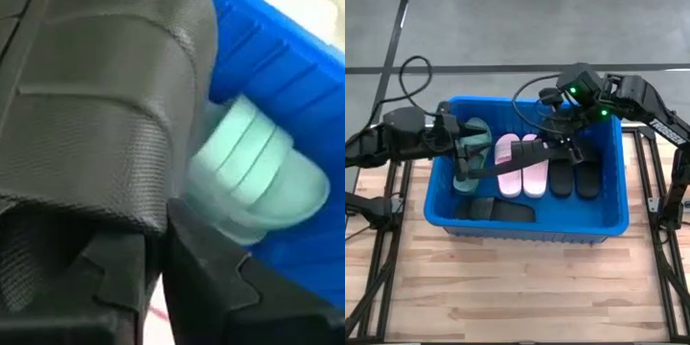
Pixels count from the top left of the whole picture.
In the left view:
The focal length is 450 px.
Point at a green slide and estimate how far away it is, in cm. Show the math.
Position in the image: (248, 170)
Opposite edges: (205, 141), (299, 223)
Size in pixels = √((299 − 205)² + (223 − 141)²) = 125 px
Actual size ≈ 12.6 cm
Distance from the camera = focal length × actual size ÷ size in pixels = 450 × 12.6 ÷ 125 = 45.4 cm
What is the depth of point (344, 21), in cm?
215.7
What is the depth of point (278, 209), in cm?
43.5
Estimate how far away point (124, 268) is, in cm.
7.0
